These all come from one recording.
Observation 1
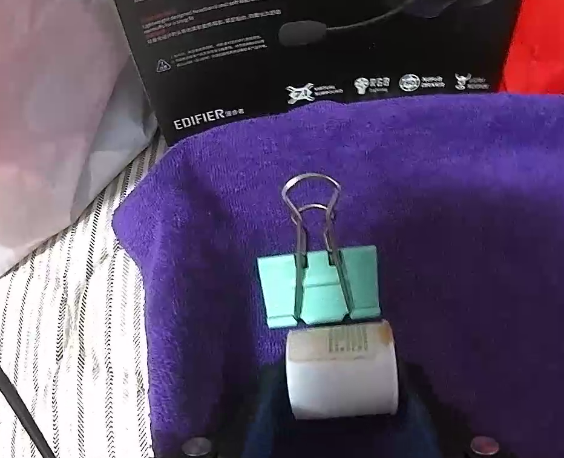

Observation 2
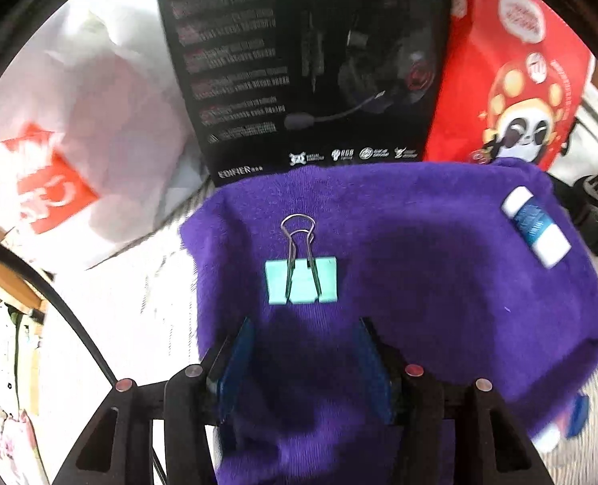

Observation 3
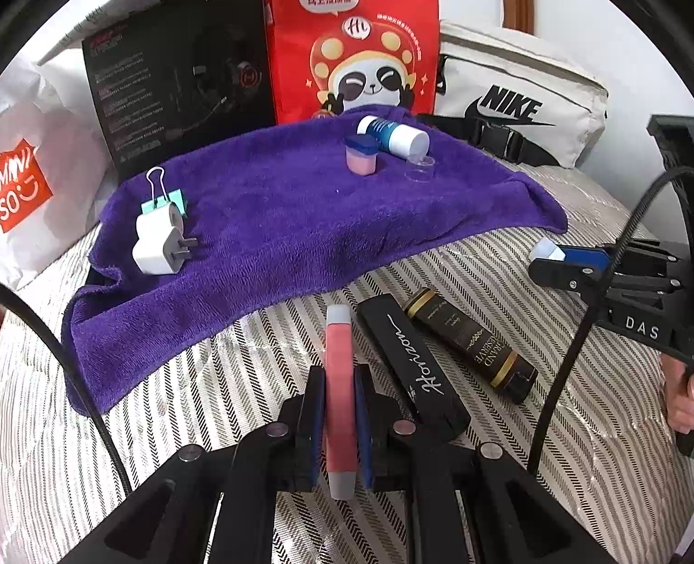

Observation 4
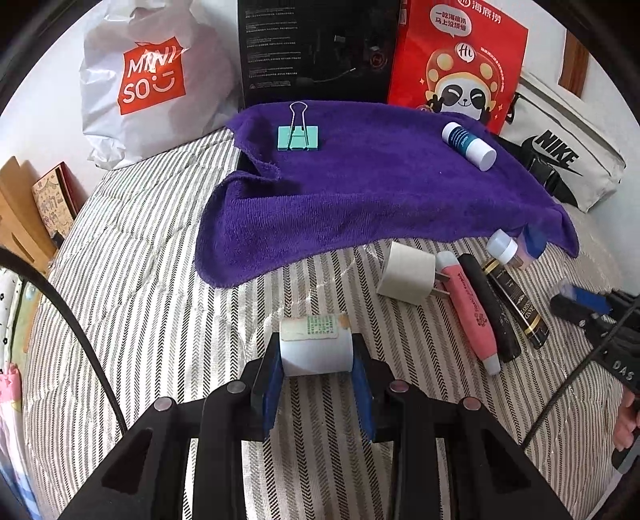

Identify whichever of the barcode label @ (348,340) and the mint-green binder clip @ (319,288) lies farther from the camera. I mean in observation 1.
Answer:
mint-green binder clip
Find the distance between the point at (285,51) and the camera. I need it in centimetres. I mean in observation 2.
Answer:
13.1
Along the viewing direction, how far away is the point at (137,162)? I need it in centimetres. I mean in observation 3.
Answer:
24.7
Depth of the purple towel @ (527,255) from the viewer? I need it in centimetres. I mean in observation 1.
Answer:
13.5
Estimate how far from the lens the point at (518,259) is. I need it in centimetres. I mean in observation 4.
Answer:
15.2
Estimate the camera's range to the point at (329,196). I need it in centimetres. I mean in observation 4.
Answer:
13.6
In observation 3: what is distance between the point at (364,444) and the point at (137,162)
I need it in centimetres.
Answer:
36.3
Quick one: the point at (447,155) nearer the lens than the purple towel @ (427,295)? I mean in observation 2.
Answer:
No
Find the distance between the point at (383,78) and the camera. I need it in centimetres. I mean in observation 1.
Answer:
19.2
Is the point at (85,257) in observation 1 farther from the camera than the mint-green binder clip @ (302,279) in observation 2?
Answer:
Yes
